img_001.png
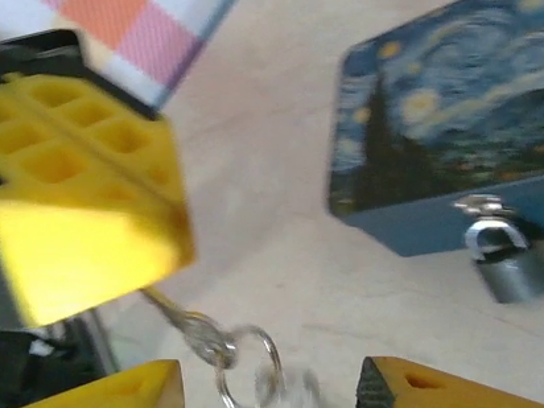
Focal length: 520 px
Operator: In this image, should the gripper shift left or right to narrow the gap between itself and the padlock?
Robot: right
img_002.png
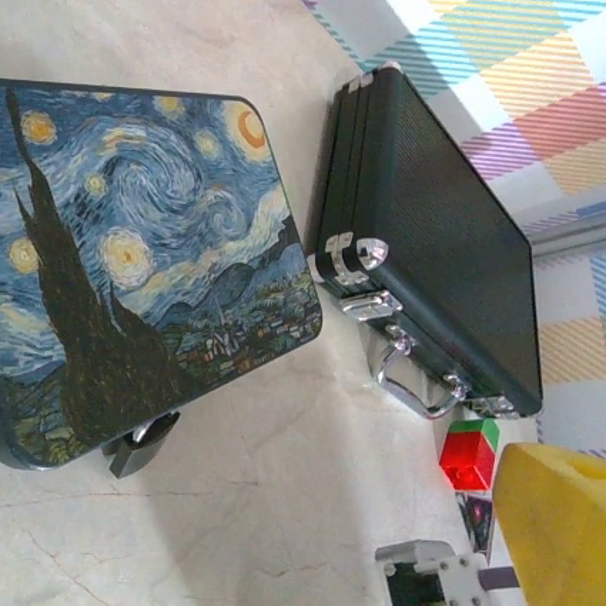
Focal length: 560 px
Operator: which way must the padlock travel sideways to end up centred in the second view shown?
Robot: right
